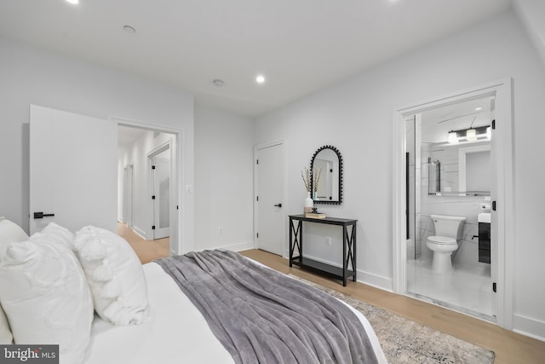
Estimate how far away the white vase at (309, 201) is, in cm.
352.7
